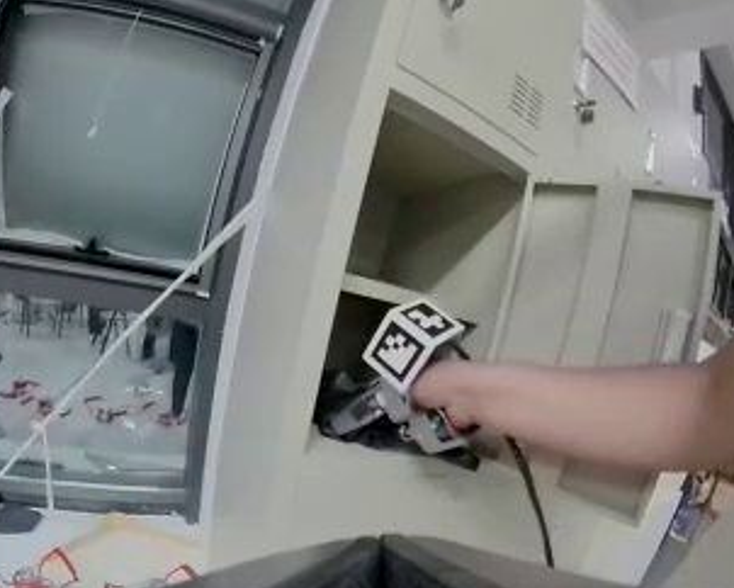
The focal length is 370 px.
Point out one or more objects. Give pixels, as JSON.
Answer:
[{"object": "dark-framed window", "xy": [93, 156]}]

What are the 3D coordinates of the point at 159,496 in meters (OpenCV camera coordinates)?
(-0.646, 0.602, 0.918)

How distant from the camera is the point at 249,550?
0.398 meters

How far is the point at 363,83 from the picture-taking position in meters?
0.386

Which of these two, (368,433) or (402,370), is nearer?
(402,370)

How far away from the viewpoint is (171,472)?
3.275 feet

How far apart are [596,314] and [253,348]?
19.19 inches

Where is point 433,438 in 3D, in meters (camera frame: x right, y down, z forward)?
(0.076, 0.161, 0.385)

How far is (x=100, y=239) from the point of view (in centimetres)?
100.8

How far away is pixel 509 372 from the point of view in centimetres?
34.6

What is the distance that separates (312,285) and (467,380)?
0.613ft

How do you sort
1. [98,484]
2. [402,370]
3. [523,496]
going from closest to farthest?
1. [402,370]
2. [523,496]
3. [98,484]

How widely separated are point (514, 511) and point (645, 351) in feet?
1.218

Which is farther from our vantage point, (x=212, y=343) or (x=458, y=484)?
(x=212, y=343)

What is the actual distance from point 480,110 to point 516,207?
0.509ft

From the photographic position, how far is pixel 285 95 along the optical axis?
0.988 meters

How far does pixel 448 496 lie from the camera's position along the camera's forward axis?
0.473 meters

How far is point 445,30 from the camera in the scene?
16.79 inches
